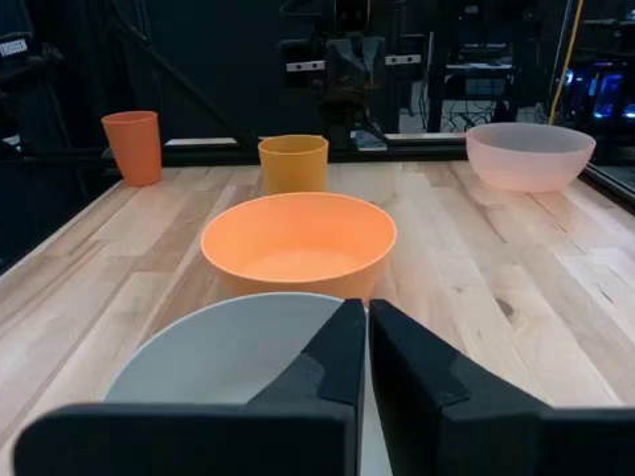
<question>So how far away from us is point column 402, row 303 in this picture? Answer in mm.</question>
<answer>That's 382 mm.</answer>
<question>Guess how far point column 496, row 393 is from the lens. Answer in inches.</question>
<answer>2.4 in.</answer>
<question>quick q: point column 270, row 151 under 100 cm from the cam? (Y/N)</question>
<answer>Y</answer>
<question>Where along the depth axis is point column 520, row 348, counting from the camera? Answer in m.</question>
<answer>That's 0.326 m.</answer>
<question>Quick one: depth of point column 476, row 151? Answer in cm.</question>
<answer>61.4 cm, roughly.</answer>
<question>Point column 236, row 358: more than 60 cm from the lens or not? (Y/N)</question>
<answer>N</answer>
